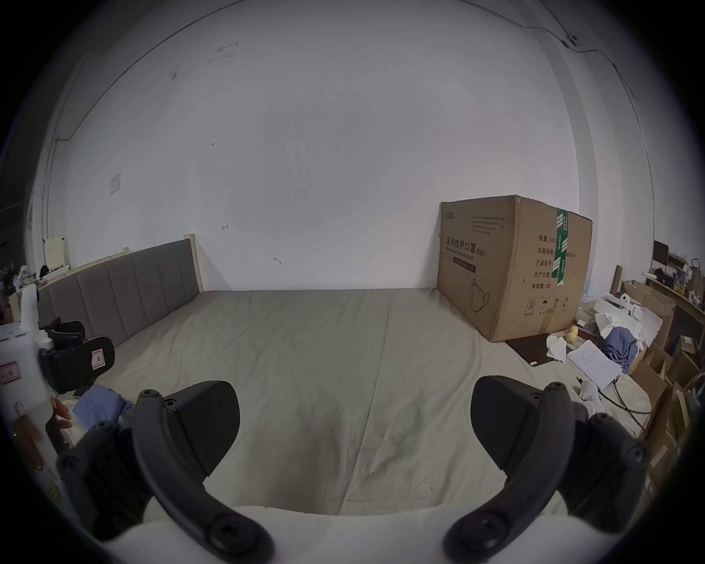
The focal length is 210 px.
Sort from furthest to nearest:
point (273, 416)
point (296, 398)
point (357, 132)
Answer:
point (357, 132) → point (296, 398) → point (273, 416)

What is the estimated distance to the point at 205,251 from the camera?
3.678ft

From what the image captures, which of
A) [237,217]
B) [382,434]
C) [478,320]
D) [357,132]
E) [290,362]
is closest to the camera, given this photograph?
[382,434]

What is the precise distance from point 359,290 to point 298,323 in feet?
1.46

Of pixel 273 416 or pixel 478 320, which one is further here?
pixel 478 320

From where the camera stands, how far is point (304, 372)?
20.18 inches

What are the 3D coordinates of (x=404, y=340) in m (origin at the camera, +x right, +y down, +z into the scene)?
(0.173, 0.192, 0.658)

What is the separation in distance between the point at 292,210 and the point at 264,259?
32.8 cm

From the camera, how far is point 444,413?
36.4cm

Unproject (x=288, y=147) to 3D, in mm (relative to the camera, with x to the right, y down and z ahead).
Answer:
(-351, -740, 957)

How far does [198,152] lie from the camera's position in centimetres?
92.2

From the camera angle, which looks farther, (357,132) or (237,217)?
(237,217)

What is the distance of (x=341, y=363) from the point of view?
0.55 metres

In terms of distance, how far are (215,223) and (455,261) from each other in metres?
1.37

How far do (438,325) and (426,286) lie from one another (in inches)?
19.33

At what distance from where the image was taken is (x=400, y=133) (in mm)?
932

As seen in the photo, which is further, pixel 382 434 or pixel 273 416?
pixel 273 416

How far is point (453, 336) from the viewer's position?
0.66 m

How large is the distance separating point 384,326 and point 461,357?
0.971 feet

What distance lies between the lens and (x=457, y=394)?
1.355 ft

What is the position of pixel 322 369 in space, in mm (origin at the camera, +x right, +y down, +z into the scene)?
(-81, 234, 526)

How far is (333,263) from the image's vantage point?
1158 mm

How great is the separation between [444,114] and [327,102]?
669 mm
